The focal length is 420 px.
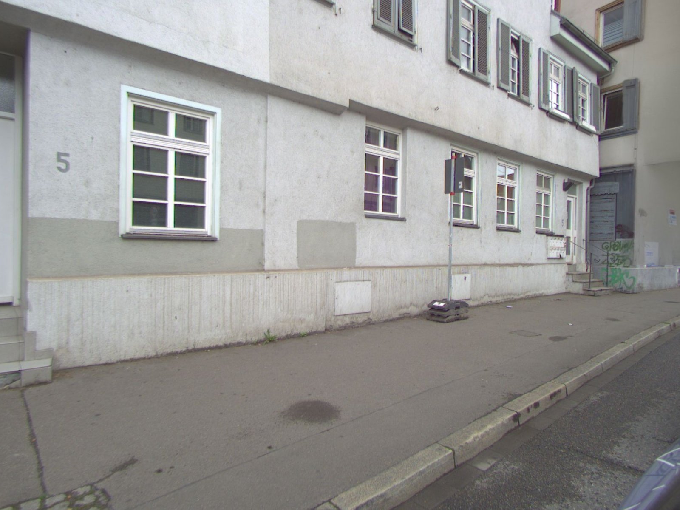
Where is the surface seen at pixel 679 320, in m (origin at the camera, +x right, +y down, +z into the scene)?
(6.67, 1.24, 8.46)

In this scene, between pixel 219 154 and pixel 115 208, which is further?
pixel 219 154

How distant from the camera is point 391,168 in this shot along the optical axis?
8.25 meters

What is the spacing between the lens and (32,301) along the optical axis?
13.5ft

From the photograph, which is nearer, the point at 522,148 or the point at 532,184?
the point at 522,148

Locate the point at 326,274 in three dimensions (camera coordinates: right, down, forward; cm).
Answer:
(-21, 30, 658)

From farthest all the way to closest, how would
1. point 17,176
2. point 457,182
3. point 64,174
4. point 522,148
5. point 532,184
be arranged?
point 532,184
point 522,148
point 457,182
point 17,176
point 64,174

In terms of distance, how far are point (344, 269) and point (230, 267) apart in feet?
6.37

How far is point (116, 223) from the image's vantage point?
4.75 m

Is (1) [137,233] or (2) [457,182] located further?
(2) [457,182]

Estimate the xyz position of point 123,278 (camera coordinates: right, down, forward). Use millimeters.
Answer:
(-2431, 256, 4693)

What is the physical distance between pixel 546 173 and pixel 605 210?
12.5 ft

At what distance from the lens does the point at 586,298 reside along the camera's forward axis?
1138 centimetres

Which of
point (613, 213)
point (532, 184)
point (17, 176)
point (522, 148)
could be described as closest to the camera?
point (17, 176)

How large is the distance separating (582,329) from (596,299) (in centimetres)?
436

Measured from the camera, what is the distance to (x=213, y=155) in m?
5.59

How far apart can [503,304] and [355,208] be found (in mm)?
4691

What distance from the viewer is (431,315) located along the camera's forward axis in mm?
7900

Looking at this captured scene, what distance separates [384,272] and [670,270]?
12278mm

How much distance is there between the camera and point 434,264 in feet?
27.9

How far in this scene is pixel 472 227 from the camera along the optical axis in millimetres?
9519

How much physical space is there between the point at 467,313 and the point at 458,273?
90cm

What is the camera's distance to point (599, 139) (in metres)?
13.7
